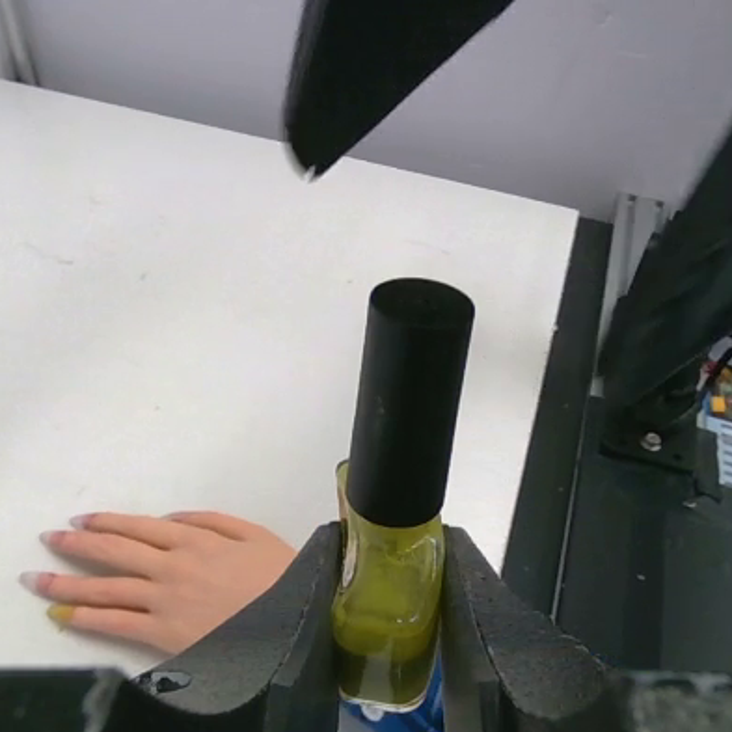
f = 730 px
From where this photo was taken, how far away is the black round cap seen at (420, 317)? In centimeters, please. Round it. approx. 10 cm
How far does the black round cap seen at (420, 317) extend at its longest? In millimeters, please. approx. 39 mm
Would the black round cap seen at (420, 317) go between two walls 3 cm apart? yes
